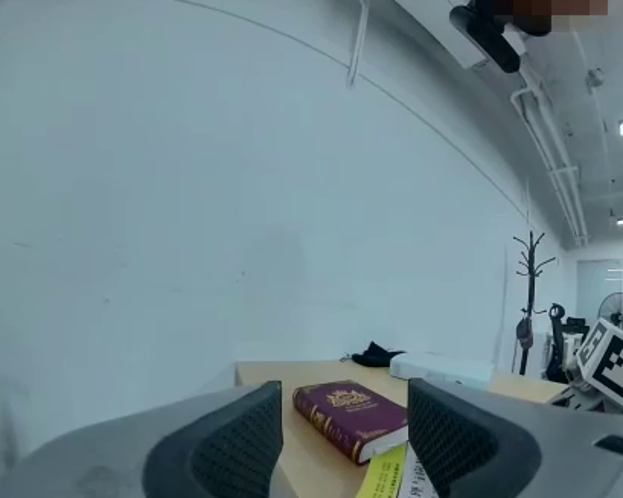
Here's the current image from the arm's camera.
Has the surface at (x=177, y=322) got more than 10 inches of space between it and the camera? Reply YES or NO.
YES.
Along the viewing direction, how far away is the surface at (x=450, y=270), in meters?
1.200 meters.
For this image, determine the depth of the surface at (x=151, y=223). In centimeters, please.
63.7 centimeters.
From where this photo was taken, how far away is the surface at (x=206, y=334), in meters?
0.668 meters.
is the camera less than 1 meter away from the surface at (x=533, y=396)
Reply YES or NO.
YES.
